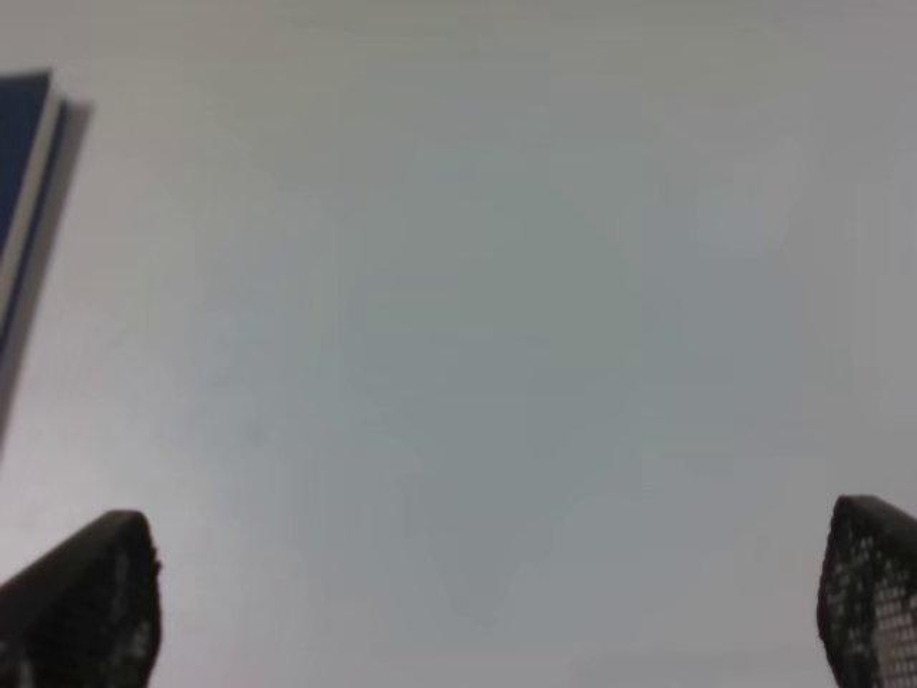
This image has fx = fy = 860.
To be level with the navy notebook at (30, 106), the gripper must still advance 34.1 cm.
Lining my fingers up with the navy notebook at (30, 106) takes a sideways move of 21.1 cm left.
